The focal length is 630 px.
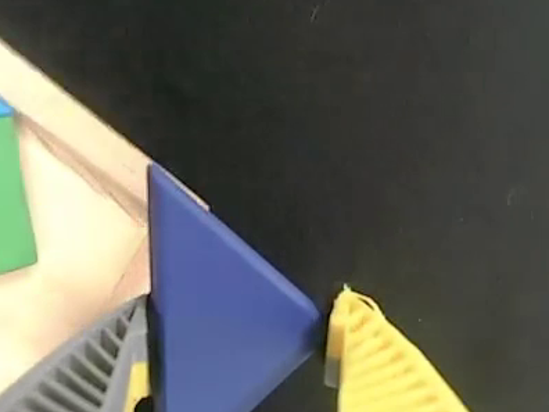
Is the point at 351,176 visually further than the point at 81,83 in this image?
Yes

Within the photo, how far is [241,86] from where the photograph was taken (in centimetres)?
19.2

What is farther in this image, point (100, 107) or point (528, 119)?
point (528, 119)

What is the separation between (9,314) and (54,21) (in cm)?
7.2

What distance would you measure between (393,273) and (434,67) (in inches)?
3.27

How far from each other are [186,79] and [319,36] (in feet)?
0.186

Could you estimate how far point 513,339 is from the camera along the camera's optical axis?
0.334 m

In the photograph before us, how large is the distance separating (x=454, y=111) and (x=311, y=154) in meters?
0.086

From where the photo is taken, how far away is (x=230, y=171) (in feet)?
0.630

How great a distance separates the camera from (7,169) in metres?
0.143

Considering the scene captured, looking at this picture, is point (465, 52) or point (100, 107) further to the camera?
point (465, 52)

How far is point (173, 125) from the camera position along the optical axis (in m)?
0.176

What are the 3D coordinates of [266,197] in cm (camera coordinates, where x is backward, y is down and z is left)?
(-20.4, -0.3, 0.2)

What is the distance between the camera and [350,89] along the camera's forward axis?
226mm

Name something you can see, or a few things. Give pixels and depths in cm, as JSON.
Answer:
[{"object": "dark blue triangle", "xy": [216, 361], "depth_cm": 12.9}]

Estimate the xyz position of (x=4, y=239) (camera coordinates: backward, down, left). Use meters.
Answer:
(-0.144, 0.008, 0.064)

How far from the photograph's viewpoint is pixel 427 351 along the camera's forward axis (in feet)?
0.915

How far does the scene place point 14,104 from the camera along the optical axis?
0.468 feet
